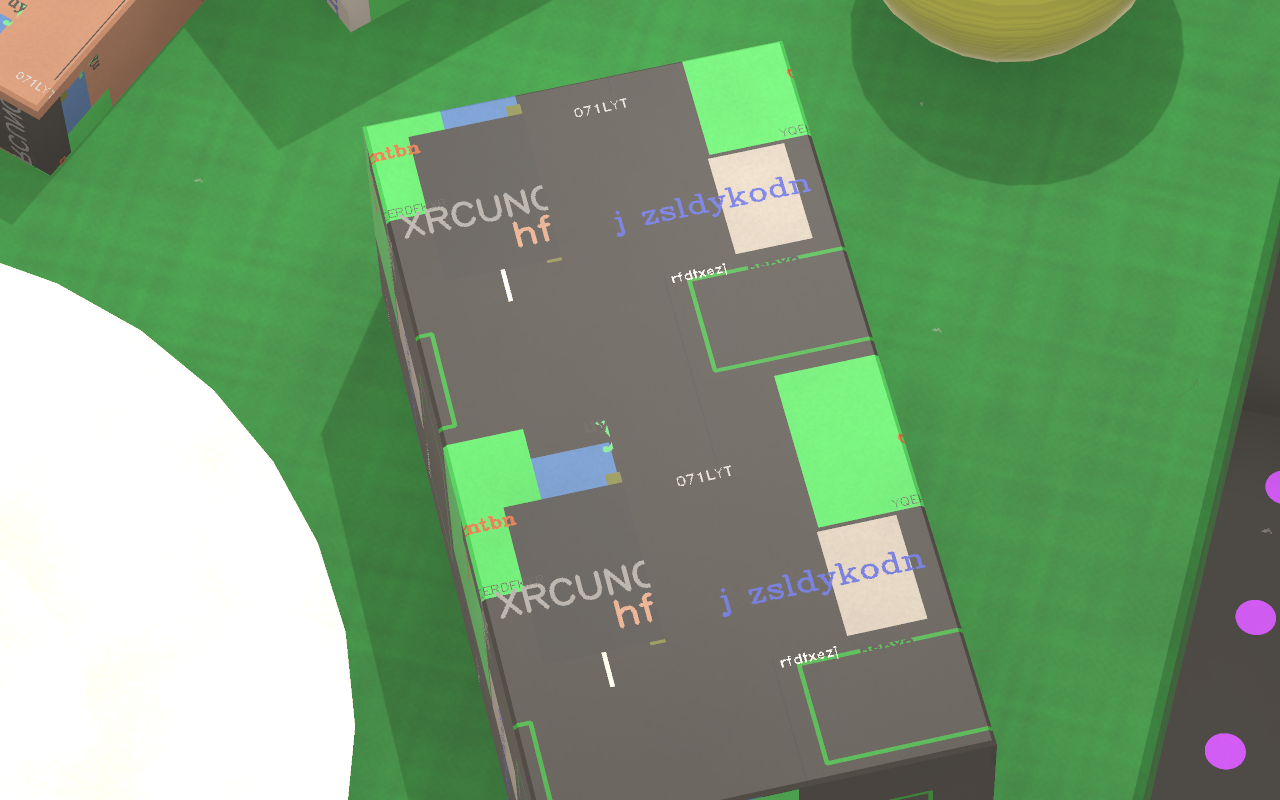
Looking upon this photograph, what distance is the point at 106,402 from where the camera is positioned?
1121 millimetres

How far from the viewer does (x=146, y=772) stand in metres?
1.08

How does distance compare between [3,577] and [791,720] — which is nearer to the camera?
[791,720]

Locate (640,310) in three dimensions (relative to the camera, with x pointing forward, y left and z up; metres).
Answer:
(1.073, 0.000, 0.018)

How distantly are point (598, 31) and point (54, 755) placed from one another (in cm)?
21.0

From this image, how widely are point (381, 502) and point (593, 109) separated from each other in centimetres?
9.5

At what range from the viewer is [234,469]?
1.11m

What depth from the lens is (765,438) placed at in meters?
1.06

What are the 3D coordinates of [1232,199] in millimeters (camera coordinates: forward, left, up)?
(1159, -126, 43)

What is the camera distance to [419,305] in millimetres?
1074

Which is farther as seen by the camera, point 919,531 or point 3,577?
point 3,577

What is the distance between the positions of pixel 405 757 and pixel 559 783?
8.2 centimetres

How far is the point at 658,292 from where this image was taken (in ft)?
3.53

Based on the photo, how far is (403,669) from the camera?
1103 mm

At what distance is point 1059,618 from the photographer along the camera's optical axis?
110.6 centimetres

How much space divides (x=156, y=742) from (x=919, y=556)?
6.36 inches

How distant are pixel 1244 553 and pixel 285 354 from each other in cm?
78.5

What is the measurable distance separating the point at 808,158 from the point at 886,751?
13.5 centimetres

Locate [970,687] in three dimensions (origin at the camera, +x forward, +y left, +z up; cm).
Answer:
(102.6, -6.2, -5.4)

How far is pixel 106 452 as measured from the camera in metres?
1.12
